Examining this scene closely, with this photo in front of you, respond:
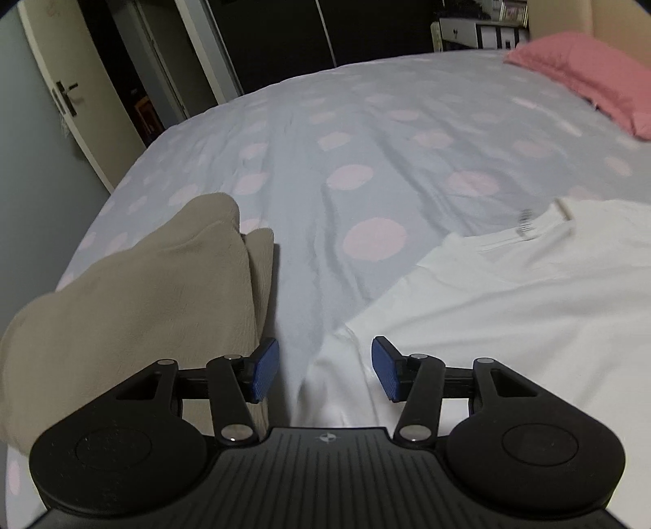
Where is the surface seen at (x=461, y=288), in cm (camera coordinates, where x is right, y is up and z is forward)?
(12.4, -1.4, 26.8)

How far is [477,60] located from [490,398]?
1.265m

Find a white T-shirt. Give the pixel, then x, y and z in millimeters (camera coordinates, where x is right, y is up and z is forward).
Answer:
(508, 309), at (163, -32, 242)

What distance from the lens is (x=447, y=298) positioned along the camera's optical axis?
0.869 ft

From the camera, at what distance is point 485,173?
1.247 ft

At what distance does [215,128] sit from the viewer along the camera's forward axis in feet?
2.728

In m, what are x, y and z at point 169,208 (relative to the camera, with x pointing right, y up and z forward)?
(-0.322, 0.132, 0.542)

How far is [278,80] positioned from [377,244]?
1.985 m

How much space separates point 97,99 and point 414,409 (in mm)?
2204

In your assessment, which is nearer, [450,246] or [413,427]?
[413,427]

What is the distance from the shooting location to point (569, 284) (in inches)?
9.35

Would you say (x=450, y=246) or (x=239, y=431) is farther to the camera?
(x=450, y=246)

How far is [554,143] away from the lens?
40.6cm

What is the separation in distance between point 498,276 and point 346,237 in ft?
0.572

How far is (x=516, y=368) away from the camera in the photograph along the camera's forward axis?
0.672 feet

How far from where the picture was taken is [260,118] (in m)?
0.757

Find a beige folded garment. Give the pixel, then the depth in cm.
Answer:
[142,305], 23.5 cm

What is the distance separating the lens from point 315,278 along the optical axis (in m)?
0.320

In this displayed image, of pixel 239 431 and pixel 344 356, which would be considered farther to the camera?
pixel 344 356

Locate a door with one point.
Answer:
(60, 93)
